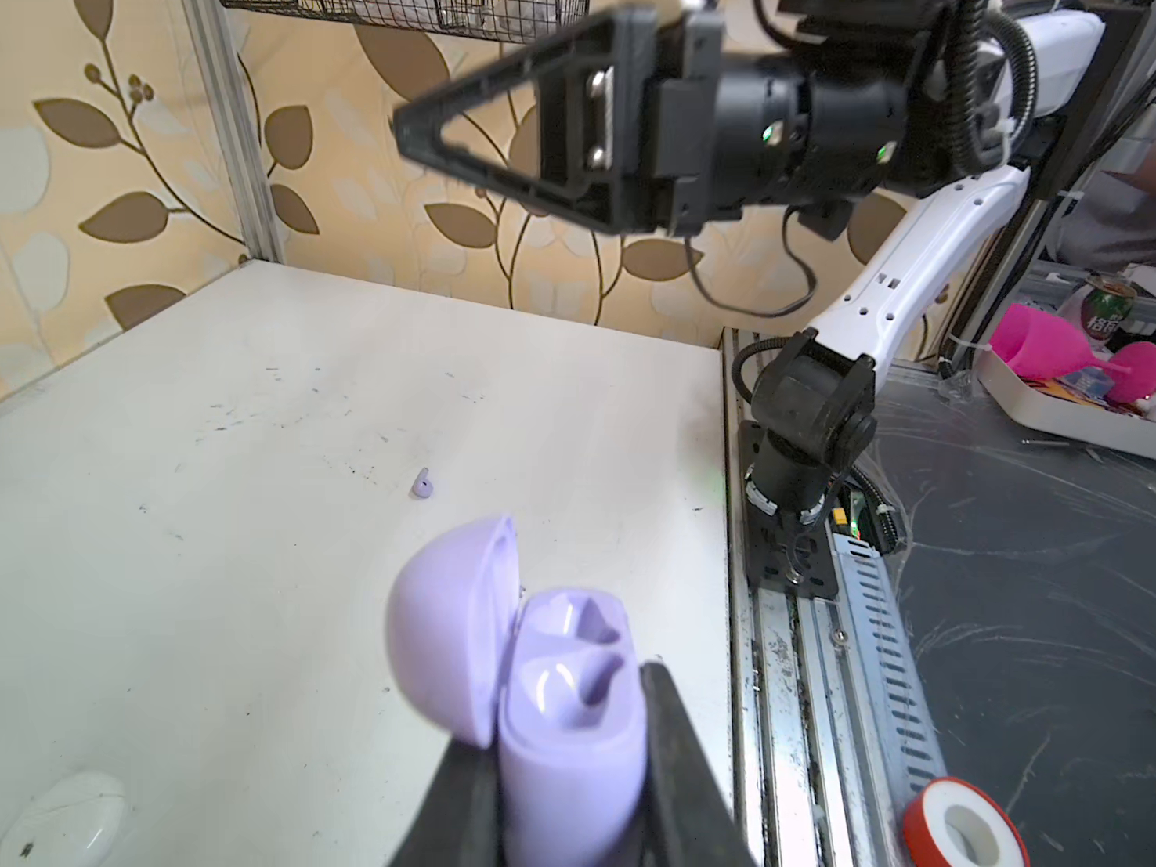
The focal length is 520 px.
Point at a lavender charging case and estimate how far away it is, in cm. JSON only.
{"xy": [525, 679], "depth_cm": 7.2}
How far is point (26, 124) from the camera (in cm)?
52.1
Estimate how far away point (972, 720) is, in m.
0.349
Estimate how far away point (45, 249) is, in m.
0.553
